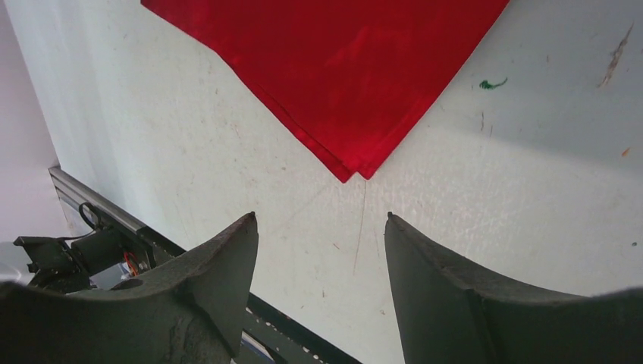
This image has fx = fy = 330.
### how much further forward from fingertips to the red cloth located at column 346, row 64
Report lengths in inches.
4.0 inches

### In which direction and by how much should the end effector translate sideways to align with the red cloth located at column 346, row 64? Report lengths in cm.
Right: 1.6 centimeters

